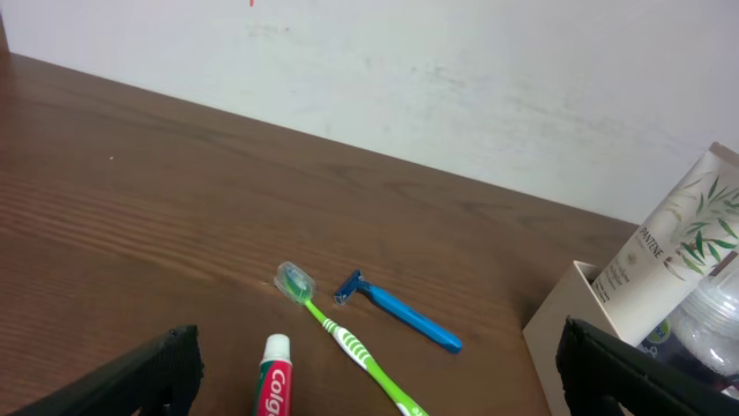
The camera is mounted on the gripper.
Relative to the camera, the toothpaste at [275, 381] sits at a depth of 0.231 m.
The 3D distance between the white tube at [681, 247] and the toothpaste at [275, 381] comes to 0.273 m.
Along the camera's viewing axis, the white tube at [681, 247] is 0.240 m out.
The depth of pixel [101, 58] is 0.565 m.
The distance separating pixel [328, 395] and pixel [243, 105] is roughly 0.480 m.
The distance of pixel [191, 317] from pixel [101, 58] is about 0.507 m.
